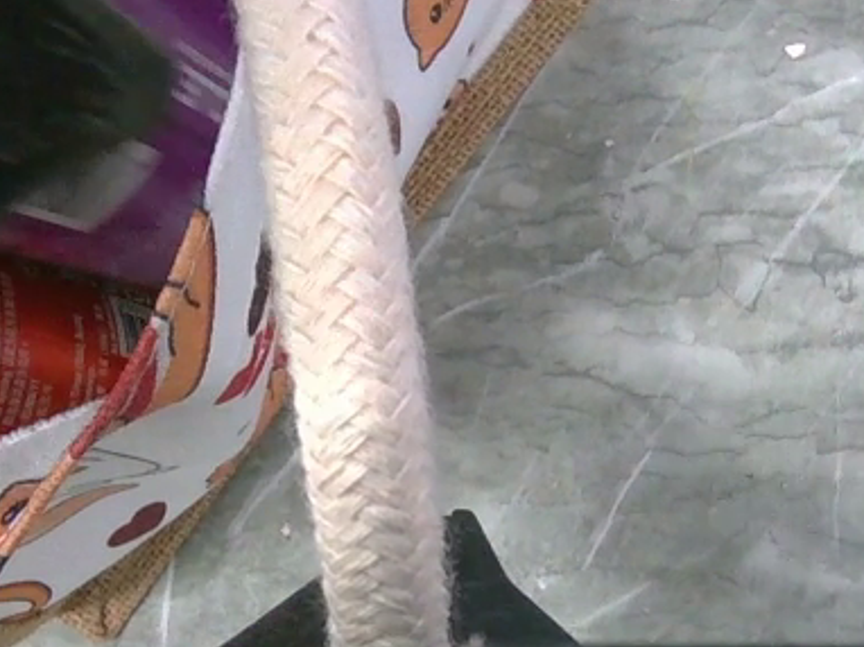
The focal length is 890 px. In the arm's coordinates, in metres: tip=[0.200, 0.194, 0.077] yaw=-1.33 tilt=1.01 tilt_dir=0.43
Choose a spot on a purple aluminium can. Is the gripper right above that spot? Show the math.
Purple aluminium can: pixel (111, 220)
Going straight down, the gripper lands at: (527, 515)
Gap right in the picture: about -0.059 m
Gap up in the picture: about 0.053 m
Picture right, in the arm's axes = (cos(yaw), sin(yaw)) = (cos(-1.33), sin(-1.33)) = (0.238, -0.971)
Picture up, in the arm's axes = (-sin(yaw), cos(yaw)) = (0.971, 0.238)
Move = gap right * picture right + gap up * picture up = -0.059 * (0.238, -0.971) + 0.053 * (0.971, 0.238) = (0.037, 0.070) m
Goal = tip + move = (0.200, 0.194) + (0.037, 0.070) = (0.237, 0.264) m
Length of the move = sqrt(0.037^2 + 0.070^2) = 0.079 m
Lined up (within 0.02 m)? 0.079 >= 0.02, so no
